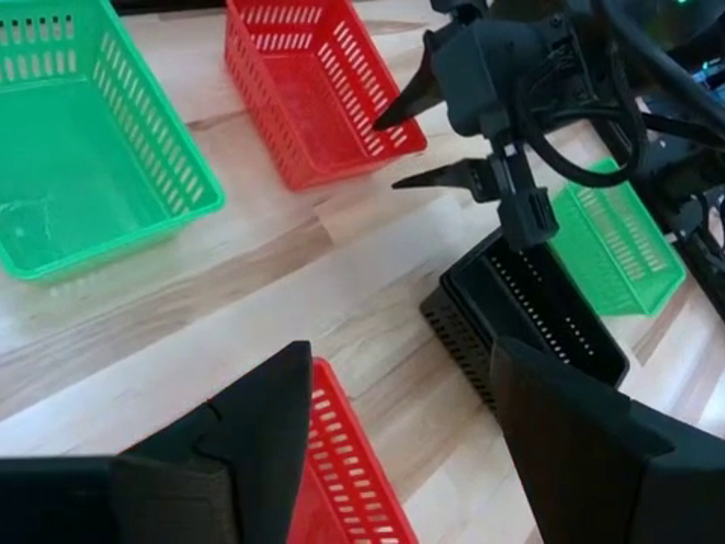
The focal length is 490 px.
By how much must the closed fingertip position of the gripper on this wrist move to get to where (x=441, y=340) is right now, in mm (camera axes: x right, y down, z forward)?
(55, 35, 287)

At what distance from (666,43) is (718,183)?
49.0cm

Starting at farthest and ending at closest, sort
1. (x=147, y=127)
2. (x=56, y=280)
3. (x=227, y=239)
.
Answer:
(x=227, y=239)
(x=147, y=127)
(x=56, y=280)

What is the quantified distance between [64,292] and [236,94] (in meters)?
0.201

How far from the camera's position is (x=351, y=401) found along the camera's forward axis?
33.8 centimetres

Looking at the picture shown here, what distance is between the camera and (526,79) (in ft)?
0.831

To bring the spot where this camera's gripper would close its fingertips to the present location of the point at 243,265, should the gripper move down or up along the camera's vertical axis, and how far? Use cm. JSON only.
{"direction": "up", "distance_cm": 2.5}

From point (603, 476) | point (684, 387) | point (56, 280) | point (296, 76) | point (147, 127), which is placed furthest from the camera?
point (684, 387)

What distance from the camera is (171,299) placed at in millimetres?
302

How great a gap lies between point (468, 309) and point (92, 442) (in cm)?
24.3

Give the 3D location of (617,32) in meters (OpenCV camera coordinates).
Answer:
(0.118, -0.111, 0.228)

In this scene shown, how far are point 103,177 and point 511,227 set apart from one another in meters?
0.256

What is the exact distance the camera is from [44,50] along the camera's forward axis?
29.3 cm

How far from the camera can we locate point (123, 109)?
311mm

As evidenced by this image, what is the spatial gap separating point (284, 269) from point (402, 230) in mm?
121

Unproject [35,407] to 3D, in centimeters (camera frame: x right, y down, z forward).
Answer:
(-16.8, 6.9, 24.6)

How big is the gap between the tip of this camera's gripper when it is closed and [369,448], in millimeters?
179

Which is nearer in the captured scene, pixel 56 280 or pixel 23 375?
pixel 23 375

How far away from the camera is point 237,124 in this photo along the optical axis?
1.232ft

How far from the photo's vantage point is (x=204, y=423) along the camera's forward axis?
67 millimetres

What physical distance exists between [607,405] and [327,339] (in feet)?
0.929

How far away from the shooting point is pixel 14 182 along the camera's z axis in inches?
10.99

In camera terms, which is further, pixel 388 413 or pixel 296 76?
pixel 296 76

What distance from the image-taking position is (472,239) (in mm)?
464

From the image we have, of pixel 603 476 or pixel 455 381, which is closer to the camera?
pixel 603 476

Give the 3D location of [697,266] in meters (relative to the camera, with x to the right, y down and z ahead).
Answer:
(0.450, -0.007, 0.660)

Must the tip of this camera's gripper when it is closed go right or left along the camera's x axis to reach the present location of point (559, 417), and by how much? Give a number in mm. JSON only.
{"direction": "right", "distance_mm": 22}
